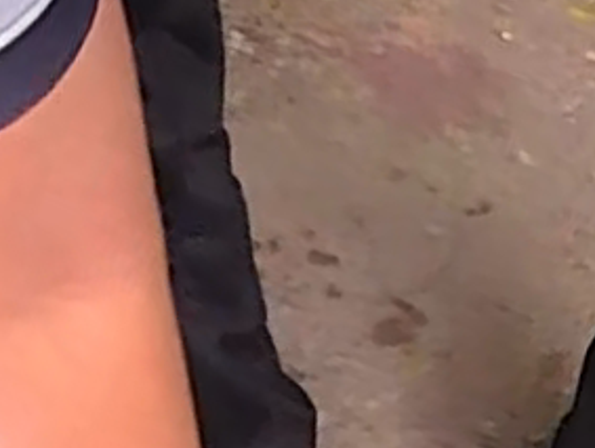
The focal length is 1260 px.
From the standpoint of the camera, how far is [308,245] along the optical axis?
1.061 metres

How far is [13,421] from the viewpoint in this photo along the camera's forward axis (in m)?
0.333

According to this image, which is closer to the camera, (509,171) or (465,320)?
(465,320)

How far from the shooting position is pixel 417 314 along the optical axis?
1.029 metres

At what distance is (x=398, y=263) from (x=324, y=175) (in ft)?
0.403

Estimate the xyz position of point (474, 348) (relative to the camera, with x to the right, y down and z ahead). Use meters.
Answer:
(0.142, 0.100, 1.007)

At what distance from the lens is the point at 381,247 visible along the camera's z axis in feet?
3.554

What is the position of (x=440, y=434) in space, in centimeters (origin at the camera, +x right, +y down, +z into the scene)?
(10.6, 15.7, 93.7)

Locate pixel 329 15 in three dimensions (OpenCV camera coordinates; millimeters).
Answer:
(34, -227, 1376)

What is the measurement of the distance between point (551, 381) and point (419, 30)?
529mm

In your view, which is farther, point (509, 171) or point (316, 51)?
point (316, 51)

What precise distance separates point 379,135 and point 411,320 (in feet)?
0.822

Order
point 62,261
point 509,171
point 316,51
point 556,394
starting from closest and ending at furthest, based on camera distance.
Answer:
1. point 62,261
2. point 556,394
3. point 509,171
4. point 316,51

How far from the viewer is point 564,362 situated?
0.989m

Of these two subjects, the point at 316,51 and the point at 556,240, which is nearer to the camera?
the point at 556,240

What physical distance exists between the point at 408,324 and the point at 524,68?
41.1 cm

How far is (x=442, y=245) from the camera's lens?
109.9cm

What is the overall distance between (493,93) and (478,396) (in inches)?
16.51

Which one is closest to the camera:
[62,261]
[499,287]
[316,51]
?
[62,261]

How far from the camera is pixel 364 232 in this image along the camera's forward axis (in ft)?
3.585

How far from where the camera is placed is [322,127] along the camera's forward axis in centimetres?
121.1

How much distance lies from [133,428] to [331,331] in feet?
2.118

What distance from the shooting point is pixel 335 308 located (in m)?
1.020
